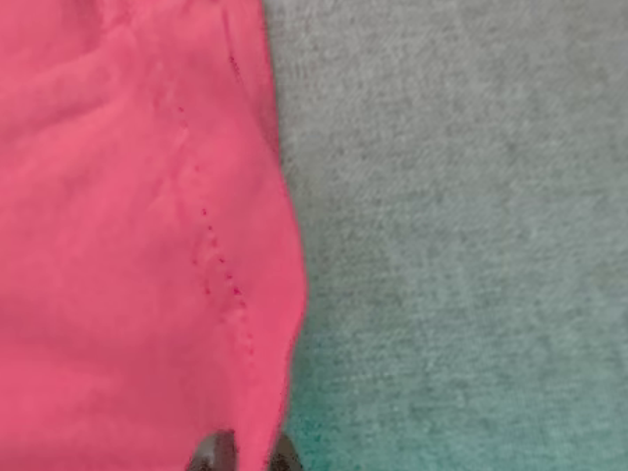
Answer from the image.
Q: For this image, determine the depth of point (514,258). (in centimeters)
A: around 10.8 cm
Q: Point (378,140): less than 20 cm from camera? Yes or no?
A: yes
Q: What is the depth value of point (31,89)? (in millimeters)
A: around 123 mm
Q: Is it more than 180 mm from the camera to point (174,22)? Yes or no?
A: no
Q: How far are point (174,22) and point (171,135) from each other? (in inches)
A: around 0.8 in
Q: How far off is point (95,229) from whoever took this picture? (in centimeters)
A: around 11.0 cm
